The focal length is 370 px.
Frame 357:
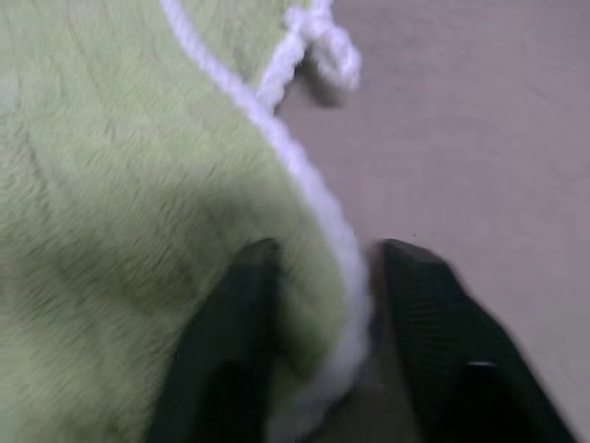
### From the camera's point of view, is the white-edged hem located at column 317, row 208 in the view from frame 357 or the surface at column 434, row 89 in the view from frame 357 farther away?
surface at column 434, row 89 in the view from frame 357

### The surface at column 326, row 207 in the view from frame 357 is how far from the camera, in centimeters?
10.8

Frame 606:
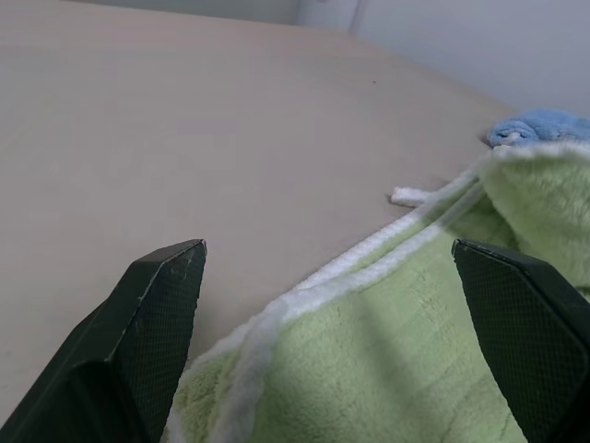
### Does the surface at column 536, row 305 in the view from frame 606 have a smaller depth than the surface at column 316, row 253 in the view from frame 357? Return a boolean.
True

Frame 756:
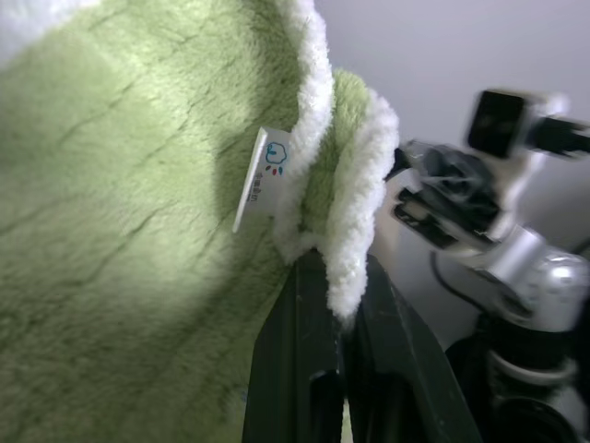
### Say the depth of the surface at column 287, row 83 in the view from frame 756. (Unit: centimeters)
9.4

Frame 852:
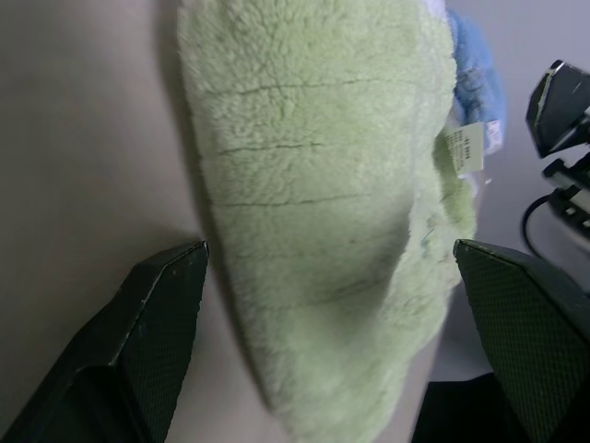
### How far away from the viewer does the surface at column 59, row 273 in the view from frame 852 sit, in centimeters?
7.0

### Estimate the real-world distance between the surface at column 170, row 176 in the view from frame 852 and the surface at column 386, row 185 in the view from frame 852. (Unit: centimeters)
5.4

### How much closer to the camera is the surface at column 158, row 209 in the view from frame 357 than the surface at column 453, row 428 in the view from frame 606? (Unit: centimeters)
3.1

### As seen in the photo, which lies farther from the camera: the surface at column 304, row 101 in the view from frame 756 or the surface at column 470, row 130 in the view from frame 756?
surface at column 470, row 130 in the view from frame 756

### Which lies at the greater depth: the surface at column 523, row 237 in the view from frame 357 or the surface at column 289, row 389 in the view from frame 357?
surface at column 523, row 237 in the view from frame 357

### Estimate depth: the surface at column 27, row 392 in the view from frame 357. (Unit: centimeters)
7.7

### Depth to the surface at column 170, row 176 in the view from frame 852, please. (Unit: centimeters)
8.6

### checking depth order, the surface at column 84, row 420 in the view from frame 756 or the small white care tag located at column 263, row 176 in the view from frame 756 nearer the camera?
surface at column 84, row 420 in the view from frame 756

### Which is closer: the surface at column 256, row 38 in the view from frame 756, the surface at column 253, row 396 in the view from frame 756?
surface at column 253, row 396 in the view from frame 756

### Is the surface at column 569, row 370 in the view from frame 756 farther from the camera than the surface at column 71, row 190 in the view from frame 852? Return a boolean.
True

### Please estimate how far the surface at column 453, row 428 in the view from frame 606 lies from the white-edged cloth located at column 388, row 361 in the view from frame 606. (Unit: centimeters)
3.0

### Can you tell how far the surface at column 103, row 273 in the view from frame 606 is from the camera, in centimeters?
15.4

